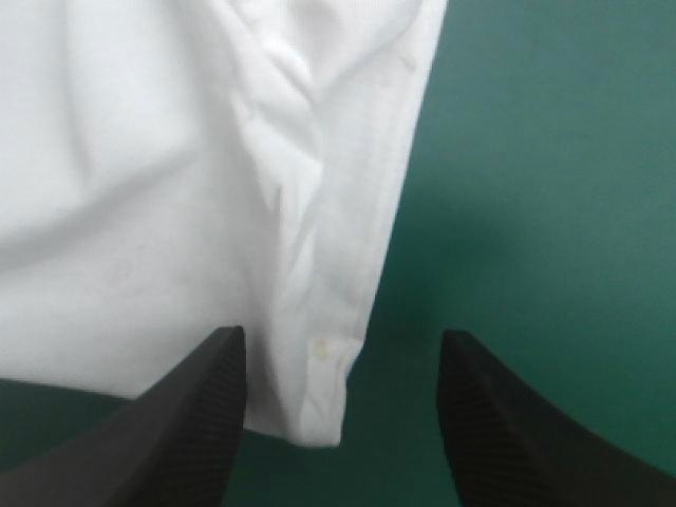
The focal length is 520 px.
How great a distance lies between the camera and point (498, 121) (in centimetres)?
12.7

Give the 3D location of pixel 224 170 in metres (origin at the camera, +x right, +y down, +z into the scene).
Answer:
(-0.027, -0.014, 0.126)

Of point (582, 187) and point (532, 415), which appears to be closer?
point (532, 415)

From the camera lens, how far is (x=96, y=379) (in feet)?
0.452

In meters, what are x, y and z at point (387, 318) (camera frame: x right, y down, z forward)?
(0.013, 0.024, 0.138)

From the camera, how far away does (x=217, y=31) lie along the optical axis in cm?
11.6

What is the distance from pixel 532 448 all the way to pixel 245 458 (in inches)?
3.81

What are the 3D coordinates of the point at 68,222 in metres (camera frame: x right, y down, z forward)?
(-0.063, -0.002, 0.124)

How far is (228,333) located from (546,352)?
0.085 meters

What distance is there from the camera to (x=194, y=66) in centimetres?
12.0

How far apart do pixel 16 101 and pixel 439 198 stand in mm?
100

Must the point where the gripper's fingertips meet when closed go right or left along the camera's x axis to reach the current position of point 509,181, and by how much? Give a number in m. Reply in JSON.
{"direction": "right", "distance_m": 0.042}

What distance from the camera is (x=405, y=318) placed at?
5.43 inches

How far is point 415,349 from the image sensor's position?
5.51 inches

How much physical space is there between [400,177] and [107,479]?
8.9cm

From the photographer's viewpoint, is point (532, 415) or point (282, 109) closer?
point (532, 415)

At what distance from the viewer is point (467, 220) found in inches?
5.21

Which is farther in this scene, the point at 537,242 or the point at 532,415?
the point at 537,242

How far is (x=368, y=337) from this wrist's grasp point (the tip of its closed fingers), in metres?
0.018

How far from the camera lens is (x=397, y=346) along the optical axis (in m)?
0.140

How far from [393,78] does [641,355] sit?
0.099 m

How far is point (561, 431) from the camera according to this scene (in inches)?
3.11

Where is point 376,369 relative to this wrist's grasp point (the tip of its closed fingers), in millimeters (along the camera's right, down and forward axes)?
(9, 6, 19)

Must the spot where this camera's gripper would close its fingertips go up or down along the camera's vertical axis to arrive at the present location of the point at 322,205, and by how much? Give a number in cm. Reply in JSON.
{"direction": "up", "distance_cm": 3.8}
